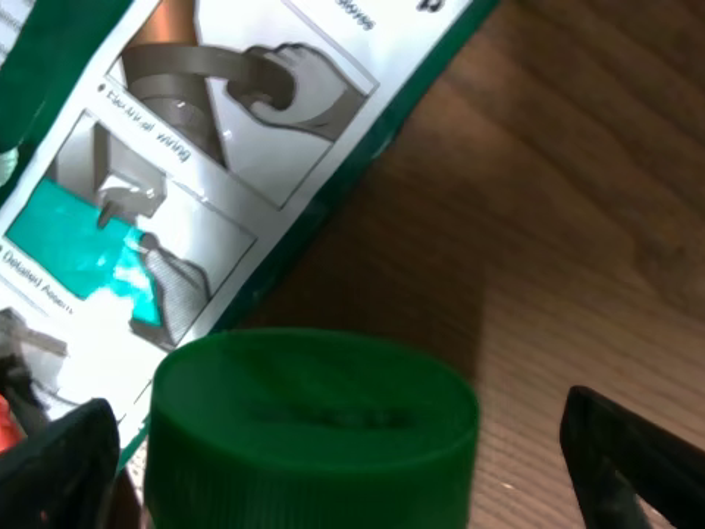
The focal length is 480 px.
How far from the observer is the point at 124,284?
4.53 inches

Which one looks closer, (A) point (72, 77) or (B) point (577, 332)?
(A) point (72, 77)

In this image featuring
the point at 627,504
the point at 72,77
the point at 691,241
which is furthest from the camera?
the point at 691,241

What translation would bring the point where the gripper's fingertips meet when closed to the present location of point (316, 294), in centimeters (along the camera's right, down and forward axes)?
(-0.5, -2.6, 3.6)

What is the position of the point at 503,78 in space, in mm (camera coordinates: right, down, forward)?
(38, -47, 122)

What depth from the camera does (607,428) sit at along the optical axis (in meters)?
0.083

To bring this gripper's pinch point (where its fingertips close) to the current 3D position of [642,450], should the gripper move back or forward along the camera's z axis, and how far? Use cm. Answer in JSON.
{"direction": "back", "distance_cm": 2.1}

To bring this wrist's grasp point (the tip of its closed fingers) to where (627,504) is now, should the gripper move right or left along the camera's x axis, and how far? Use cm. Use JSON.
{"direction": "right", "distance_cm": 5.2}

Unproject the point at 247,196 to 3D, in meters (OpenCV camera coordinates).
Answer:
(-0.026, -0.017, 0.115)

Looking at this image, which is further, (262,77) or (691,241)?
(691,241)

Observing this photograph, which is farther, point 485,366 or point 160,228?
point 485,366

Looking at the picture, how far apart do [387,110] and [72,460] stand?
0.321 feet

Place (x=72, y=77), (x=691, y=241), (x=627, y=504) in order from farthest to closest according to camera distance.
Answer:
(x=691, y=241) → (x=72, y=77) → (x=627, y=504)

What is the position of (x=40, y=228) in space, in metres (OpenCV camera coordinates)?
(-0.076, -0.009, 0.111)

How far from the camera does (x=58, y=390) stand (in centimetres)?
11.9

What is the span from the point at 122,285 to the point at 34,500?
0.056 meters

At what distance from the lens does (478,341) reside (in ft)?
0.437

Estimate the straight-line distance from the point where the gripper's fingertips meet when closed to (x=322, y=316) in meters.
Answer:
0.042

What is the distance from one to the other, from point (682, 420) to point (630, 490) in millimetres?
72

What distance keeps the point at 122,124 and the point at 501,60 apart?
0.308 feet

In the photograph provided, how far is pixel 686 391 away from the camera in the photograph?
13.6 cm

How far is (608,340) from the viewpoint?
0.437 feet

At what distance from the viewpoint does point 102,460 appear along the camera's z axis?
3.50 inches

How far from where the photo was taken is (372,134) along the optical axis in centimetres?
11.7

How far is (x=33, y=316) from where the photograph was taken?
115mm

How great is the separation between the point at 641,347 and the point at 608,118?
62 millimetres

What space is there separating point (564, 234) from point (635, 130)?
31 mm
